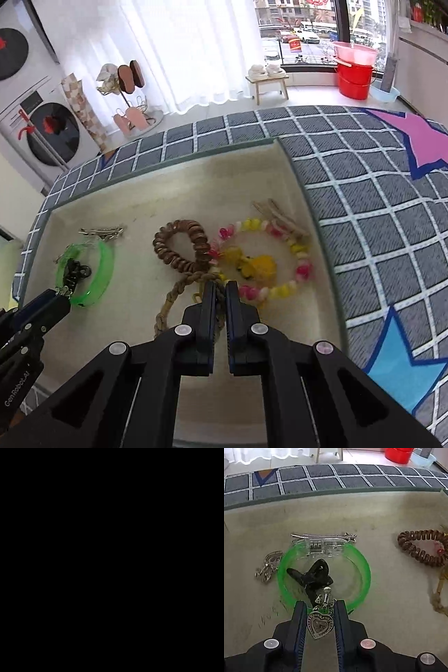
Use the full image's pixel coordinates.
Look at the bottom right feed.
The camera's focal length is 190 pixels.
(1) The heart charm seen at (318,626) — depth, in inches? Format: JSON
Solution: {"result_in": 5.0}
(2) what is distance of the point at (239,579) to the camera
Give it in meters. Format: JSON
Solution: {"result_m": 0.152}
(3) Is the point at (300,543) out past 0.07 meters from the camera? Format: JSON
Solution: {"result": true}
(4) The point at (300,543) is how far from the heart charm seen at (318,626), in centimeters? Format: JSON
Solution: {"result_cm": 7.5}
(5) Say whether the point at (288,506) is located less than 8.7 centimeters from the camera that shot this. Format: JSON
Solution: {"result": false}
